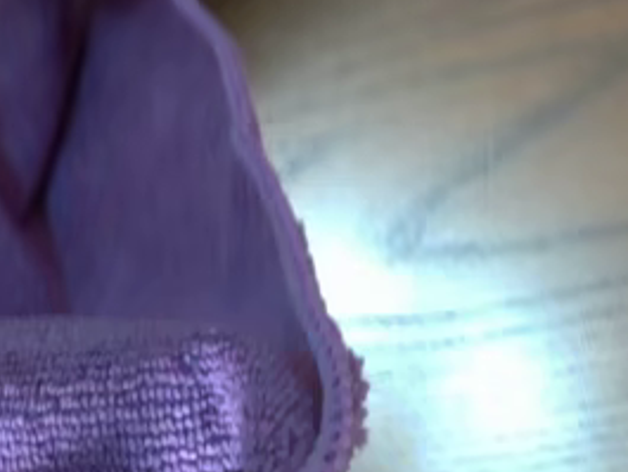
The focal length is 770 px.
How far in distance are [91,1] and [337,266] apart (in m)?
0.130

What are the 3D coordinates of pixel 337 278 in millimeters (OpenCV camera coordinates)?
(9, 17, 299)

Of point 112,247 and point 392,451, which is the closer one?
point 112,247

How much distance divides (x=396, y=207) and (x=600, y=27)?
8.9 cm

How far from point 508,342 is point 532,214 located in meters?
0.052

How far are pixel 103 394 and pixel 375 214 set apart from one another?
0.607 feet

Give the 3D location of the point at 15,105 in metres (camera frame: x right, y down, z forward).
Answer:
(-0.093, -0.040, 0.233)

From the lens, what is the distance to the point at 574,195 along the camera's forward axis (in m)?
0.268

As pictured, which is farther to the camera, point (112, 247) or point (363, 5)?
point (363, 5)

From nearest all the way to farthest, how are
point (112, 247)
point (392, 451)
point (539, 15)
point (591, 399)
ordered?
1. point (112, 247)
2. point (539, 15)
3. point (591, 399)
4. point (392, 451)

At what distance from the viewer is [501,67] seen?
0.844ft

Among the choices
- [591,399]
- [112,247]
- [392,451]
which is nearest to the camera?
[112,247]

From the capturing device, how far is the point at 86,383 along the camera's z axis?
0.112 meters

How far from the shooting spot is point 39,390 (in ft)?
0.374

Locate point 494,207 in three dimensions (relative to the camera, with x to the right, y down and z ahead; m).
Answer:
(0.063, -0.010, 0.276)

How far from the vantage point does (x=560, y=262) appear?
10.94 inches

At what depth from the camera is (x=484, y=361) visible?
0.982ft

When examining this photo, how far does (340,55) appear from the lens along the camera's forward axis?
0.266 m

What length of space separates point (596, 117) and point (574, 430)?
0.123 meters

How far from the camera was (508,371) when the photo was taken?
0.298 m

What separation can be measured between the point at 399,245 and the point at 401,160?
0.033 metres

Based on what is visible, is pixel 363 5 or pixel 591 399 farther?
pixel 591 399

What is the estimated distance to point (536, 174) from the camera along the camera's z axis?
26.8cm
